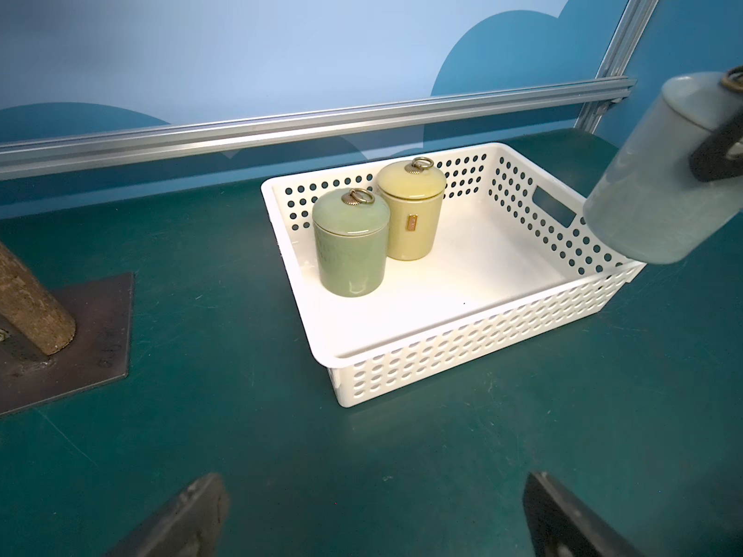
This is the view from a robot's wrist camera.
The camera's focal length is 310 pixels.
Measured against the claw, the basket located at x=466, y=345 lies right.
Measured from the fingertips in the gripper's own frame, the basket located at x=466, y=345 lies 0.079 metres right, 0.065 metres down and 0.163 metres forward.
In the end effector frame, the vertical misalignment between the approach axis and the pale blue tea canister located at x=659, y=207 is 0.050 metres up.
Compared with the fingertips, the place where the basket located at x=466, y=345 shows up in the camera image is higher.
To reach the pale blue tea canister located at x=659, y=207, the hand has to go right.
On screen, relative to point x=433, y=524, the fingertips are higher.
